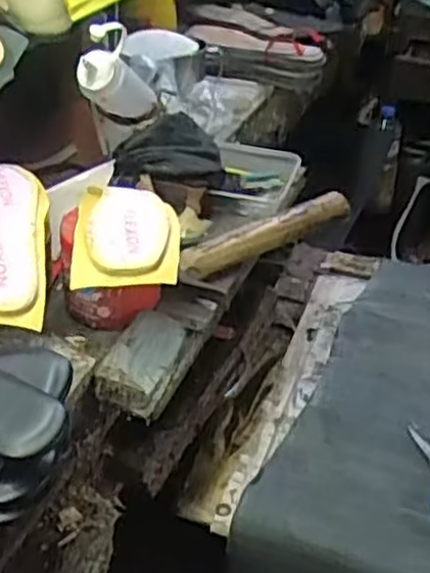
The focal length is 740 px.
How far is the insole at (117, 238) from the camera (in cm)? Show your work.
Opposite edges: (73, 238), (180, 238)
True size: about 10.1 cm
Apparent size = 180 - 73 = 107 px
Distance = focal length * true size / apparent size = 740 * 10.1 / 107 = 69.9 cm
